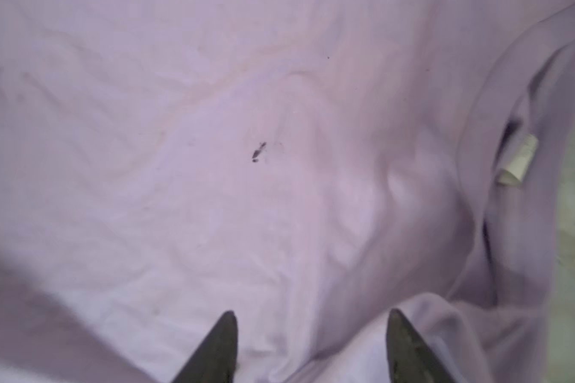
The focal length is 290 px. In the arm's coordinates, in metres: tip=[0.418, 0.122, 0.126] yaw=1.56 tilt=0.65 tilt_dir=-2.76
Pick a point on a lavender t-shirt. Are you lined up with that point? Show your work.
Lavender t-shirt: at (234, 103)
Spot straight below the gripper: (353, 262)
Error right in the image ≈ -0.089 m
Error up in the image ≈ 0.109 m
Image right, in the arm's axes = (cos(yaw), sin(yaw)) = (cos(1.56), sin(1.56)) = (0.011, 1.000)
Image up, in the arm's axes = (-sin(yaw), cos(yaw)) = (-1.000, 0.011)
Move = error right · image right + error up · image up = -0.089 · (0.011, 1.000) + 0.109 · (-1.000, 0.011) = (-0.110, -0.088) m
Goal = tip + move = (0.418, 0.122) + (-0.110, -0.088) = (0.308, 0.034) m
Distance to move = √((-0.110)² + (-0.088)²) = 0.141 m
Lined up (within 0.02 m)? 0.141 ≥ 0.02, so no
